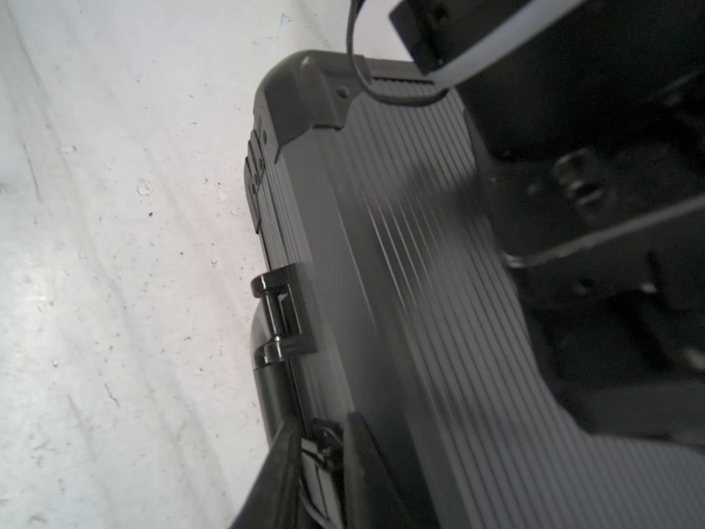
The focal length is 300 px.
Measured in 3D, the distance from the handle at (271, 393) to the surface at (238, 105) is 8 inches.
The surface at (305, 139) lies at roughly 4 inches from the camera.
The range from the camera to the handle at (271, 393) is 5 inches.
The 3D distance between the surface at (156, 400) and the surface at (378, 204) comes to 6 inches.
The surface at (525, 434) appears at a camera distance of 4 inches.
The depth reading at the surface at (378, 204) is 4 inches.
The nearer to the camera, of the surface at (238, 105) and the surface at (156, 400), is the surface at (156, 400).
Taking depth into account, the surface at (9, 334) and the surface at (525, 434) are 9 inches apart.
